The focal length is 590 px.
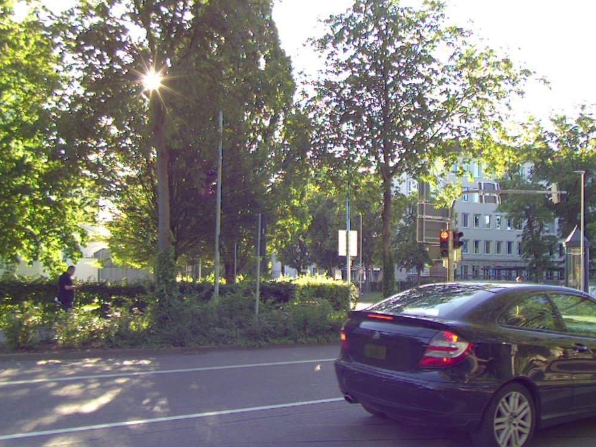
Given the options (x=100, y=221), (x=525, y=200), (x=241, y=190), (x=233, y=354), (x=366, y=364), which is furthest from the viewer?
(x=525, y=200)

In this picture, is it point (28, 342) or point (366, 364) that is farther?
point (28, 342)

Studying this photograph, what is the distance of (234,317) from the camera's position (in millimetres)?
15127

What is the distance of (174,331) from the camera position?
13.0 meters

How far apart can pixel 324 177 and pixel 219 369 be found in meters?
8.42

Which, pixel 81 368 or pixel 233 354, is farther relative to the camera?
pixel 233 354

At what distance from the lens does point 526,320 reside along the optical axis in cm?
576

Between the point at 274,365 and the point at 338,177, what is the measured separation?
31.5 ft

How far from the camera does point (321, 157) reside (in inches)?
689

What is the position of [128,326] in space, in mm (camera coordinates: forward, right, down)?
(12642, -3702, 2156)

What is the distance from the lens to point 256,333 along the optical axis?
14021mm

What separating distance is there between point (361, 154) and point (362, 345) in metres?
14.2

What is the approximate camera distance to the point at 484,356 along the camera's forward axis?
15.6 ft

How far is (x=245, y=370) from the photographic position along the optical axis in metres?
8.97

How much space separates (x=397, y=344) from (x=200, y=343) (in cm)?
877

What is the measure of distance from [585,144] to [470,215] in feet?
54.6

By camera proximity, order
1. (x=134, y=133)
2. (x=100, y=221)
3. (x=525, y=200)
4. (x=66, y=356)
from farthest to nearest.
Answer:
(x=525, y=200), (x=100, y=221), (x=134, y=133), (x=66, y=356)

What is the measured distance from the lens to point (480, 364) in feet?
15.4

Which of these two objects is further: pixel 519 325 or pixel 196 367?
pixel 196 367

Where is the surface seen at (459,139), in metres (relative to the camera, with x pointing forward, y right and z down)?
(19.44, 5.11, -2.56)

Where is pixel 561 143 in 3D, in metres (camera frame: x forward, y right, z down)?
(67.40, 28.92, -8.29)

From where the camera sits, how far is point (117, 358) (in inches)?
420

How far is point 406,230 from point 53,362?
50.9 m
